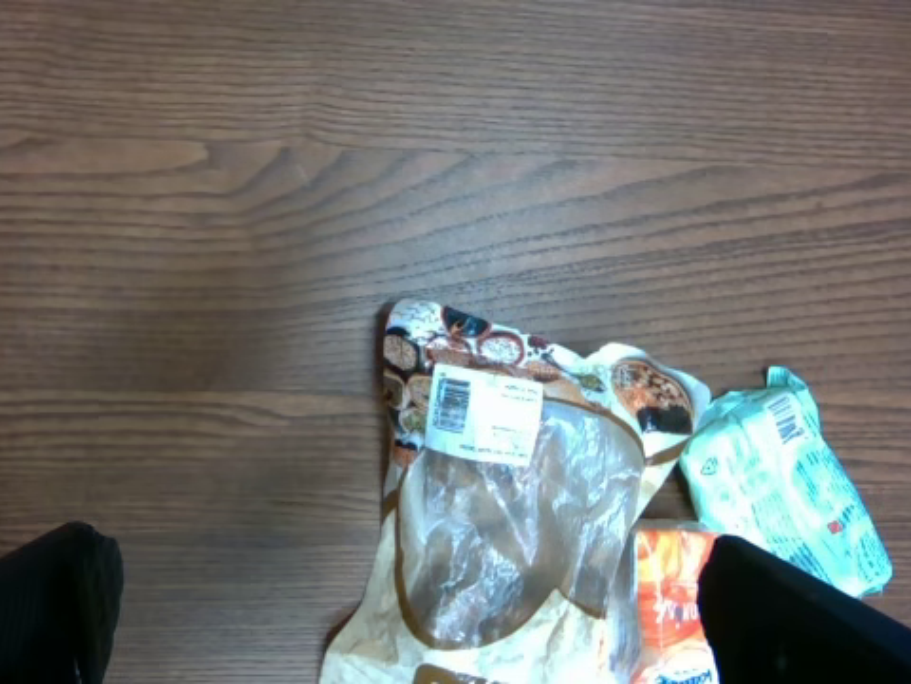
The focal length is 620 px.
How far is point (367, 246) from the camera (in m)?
0.309
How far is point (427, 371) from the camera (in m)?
0.273
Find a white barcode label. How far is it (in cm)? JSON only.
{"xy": [484, 405], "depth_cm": 27.0}
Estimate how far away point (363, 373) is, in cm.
31.2
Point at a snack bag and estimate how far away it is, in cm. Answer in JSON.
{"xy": [771, 487], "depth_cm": 31.3}
